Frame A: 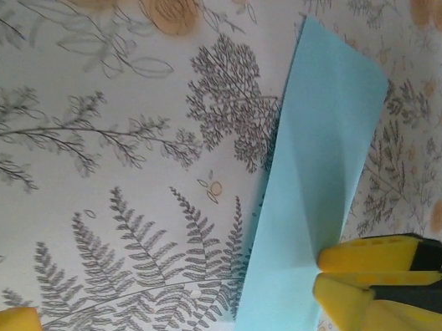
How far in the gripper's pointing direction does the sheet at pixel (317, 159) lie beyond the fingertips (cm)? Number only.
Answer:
14
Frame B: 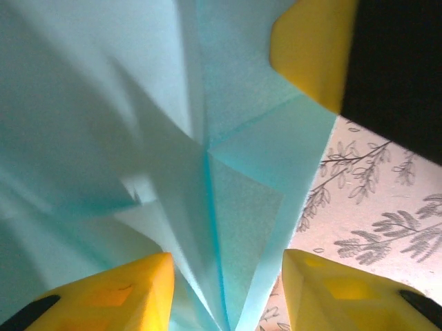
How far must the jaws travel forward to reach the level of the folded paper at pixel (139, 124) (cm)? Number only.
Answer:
3
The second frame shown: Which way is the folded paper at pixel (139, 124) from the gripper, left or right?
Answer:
left
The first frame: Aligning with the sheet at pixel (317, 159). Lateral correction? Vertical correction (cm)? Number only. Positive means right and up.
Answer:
8, 0
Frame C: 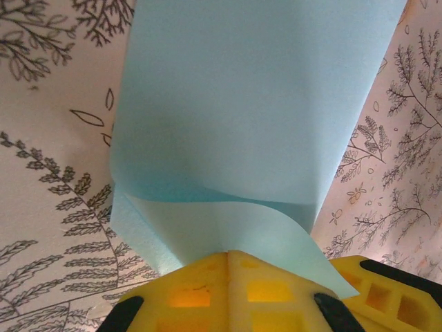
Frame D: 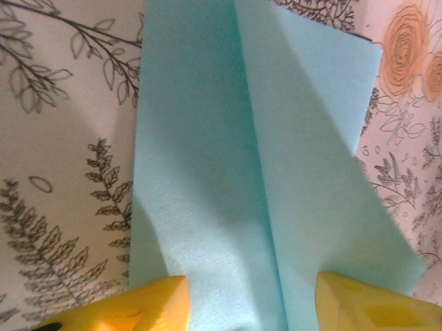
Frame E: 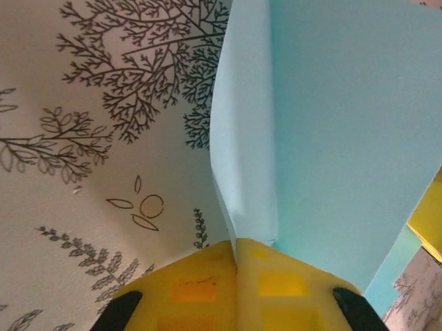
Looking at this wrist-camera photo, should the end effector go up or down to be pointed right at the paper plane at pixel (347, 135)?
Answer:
up
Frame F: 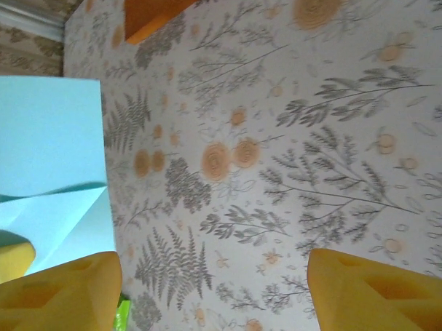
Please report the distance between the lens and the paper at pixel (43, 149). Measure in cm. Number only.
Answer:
23
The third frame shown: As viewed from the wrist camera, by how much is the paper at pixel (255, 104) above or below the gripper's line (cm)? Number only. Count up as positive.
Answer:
5
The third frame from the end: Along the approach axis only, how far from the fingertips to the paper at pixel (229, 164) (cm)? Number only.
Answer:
2
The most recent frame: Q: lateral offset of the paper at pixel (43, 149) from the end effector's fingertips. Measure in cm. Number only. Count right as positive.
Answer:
-14
